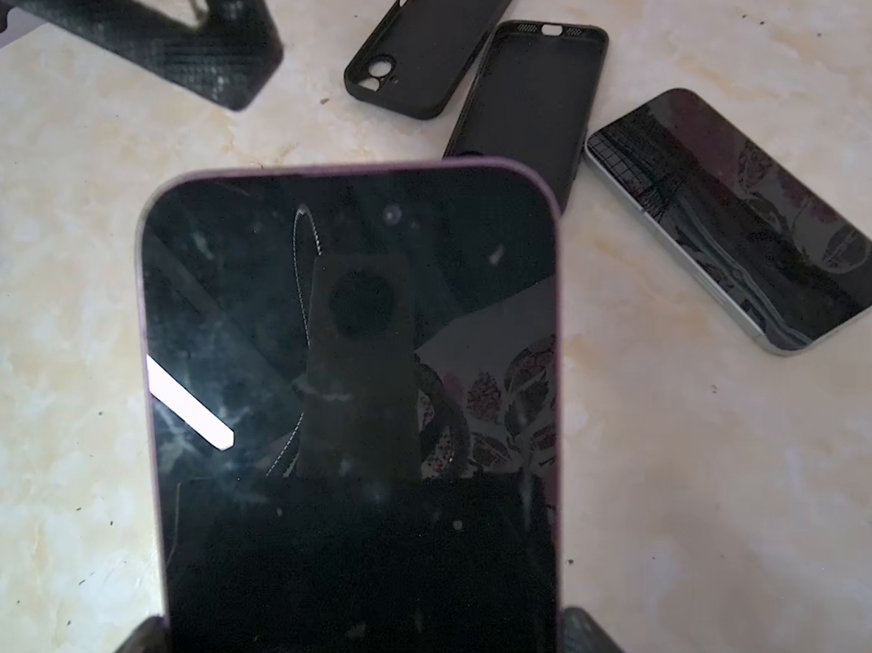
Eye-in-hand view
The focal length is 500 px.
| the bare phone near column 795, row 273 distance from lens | 23.1 centimetres |
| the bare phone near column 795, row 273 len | 14.4 centimetres |
